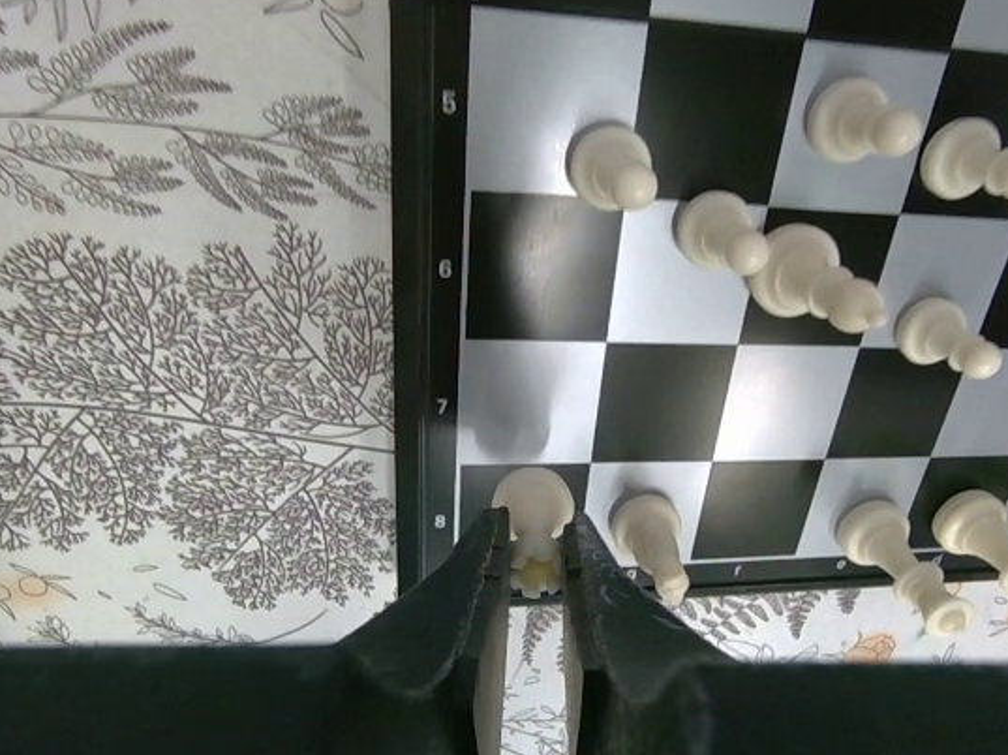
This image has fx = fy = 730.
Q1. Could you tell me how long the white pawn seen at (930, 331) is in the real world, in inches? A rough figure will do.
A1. 1

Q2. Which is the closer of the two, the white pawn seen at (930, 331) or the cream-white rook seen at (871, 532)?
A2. white pawn

